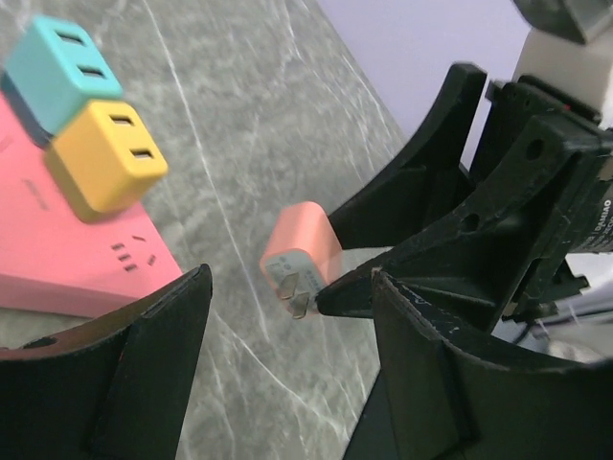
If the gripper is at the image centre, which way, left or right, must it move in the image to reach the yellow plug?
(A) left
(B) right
A
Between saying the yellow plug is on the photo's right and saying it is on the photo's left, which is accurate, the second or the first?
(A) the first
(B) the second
B
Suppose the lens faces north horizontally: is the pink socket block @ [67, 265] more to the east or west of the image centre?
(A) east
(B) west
B
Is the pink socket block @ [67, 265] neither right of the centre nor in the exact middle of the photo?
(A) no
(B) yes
B
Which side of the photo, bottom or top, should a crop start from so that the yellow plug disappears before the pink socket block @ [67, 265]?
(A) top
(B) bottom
A
